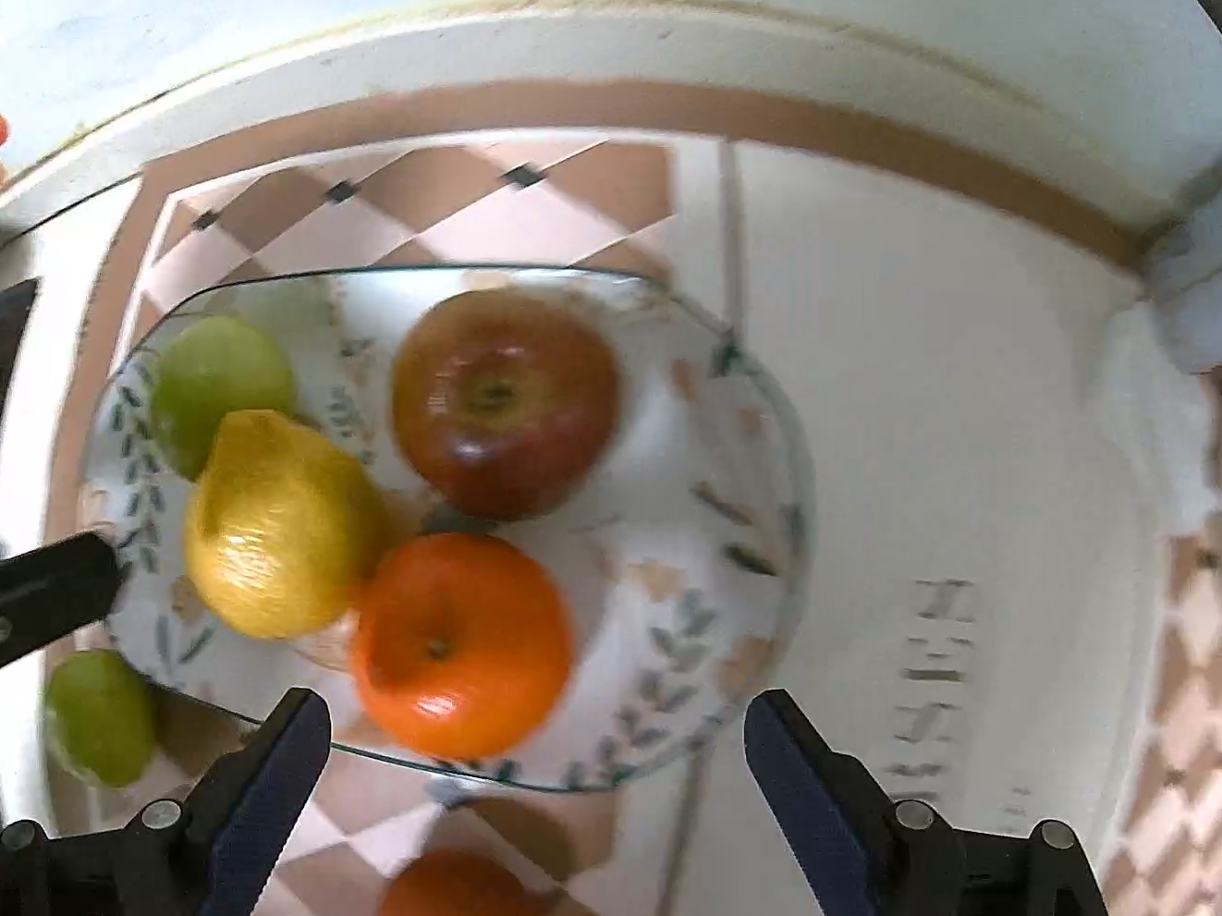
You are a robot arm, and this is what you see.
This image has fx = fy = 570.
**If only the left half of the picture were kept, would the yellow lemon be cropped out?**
no

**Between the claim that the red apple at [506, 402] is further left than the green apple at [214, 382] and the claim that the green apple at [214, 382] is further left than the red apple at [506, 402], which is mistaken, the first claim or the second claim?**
the first claim

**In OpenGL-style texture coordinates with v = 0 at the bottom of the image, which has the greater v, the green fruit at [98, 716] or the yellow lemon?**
the yellow lemon

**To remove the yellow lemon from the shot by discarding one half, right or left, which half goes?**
left

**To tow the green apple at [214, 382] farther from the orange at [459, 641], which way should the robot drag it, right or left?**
left

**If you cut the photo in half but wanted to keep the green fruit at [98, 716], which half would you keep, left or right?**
left

